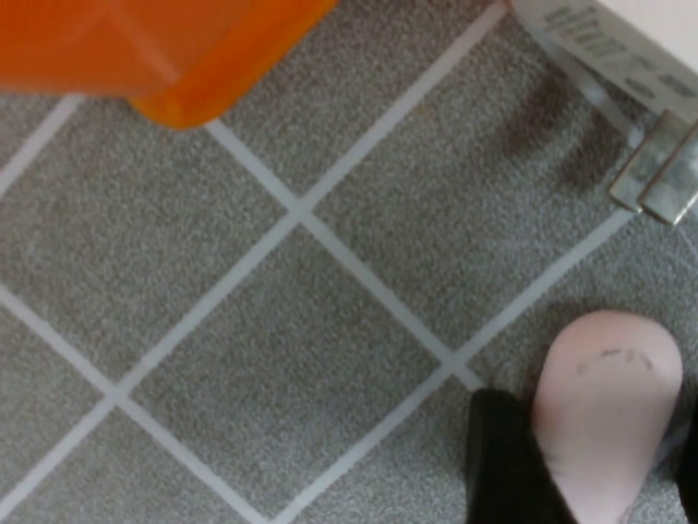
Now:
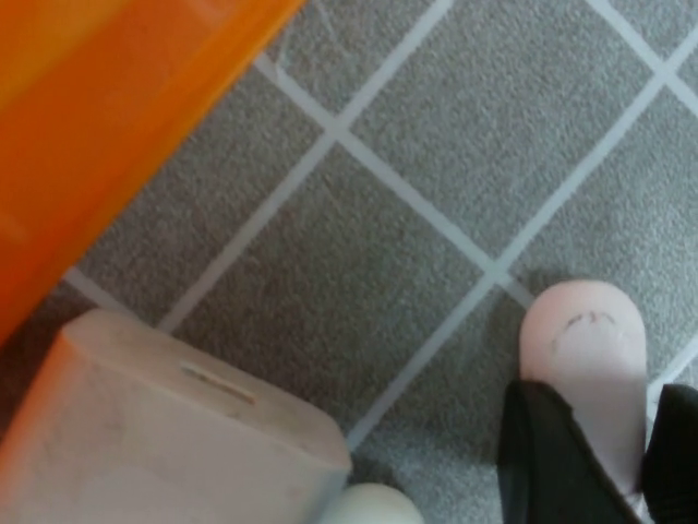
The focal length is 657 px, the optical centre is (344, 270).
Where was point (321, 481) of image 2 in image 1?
out of view
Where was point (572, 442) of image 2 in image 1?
on the gripper
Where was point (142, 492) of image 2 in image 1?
out of view
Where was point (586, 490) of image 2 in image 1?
on the gripper
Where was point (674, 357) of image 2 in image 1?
out of view
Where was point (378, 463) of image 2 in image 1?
out of view
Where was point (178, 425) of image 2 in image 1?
out of view
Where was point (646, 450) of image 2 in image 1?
on the gripper
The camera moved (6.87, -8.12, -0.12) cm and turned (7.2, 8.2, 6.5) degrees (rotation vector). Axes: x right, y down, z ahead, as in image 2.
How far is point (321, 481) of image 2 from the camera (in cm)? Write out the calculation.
Match in image 1: out of view, so can't triangulate
Estimated depth ~ 9.1 cm
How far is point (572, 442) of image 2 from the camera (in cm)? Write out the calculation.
Match in image 1: it moves with the camera, so can't triangulate
Estimated depth ~ 8.9 cm
